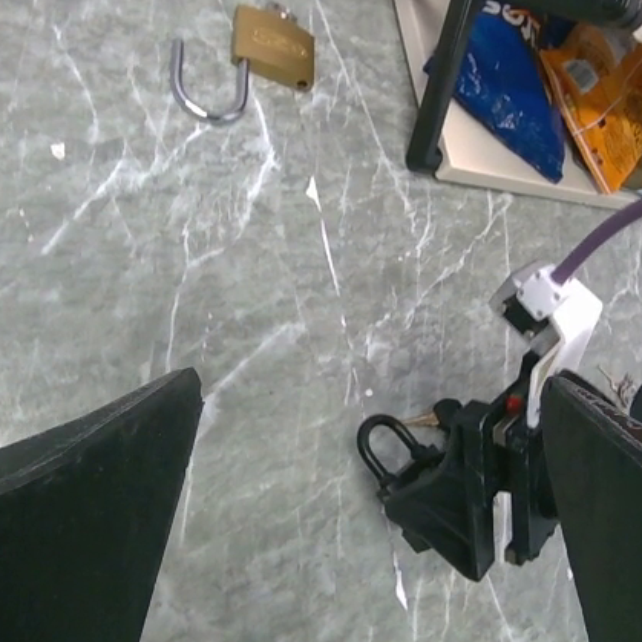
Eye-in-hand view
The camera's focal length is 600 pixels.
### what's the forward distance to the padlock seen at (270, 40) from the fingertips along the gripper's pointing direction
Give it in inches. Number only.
15.1

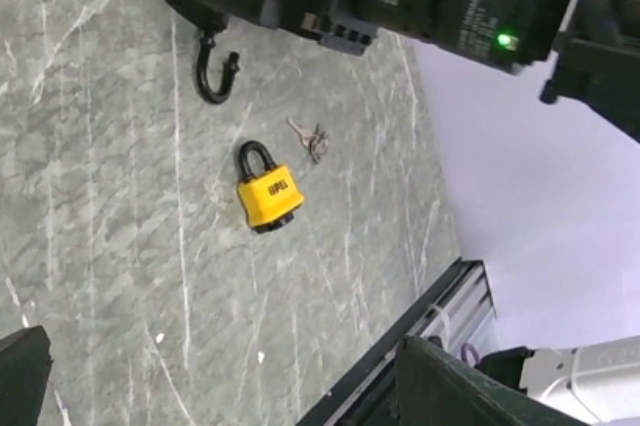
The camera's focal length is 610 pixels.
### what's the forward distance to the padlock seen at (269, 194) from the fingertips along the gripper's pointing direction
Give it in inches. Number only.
10.6

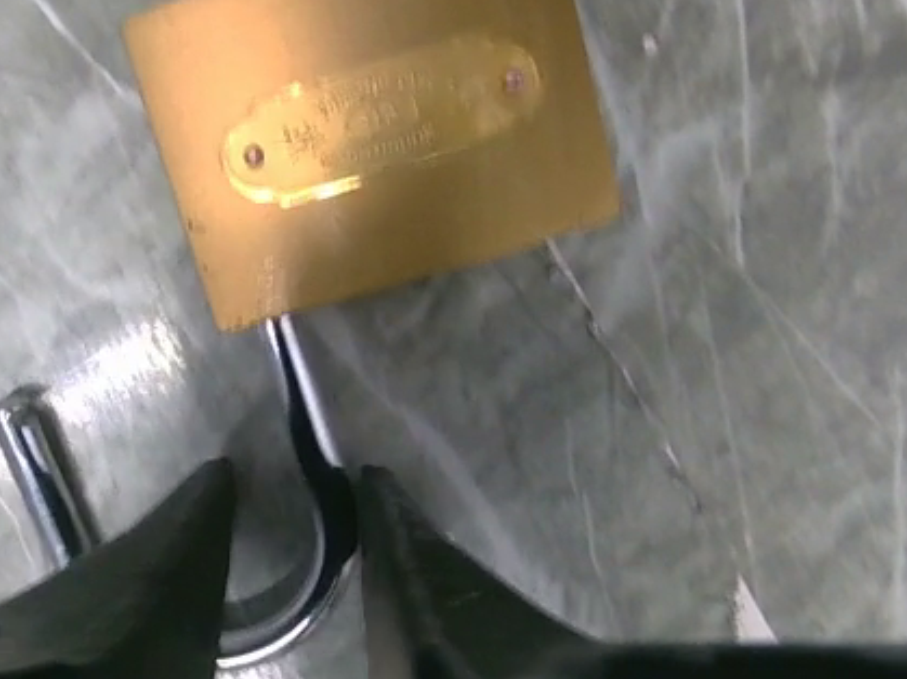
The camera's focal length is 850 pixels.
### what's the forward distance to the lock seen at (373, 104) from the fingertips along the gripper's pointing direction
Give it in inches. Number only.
1.3

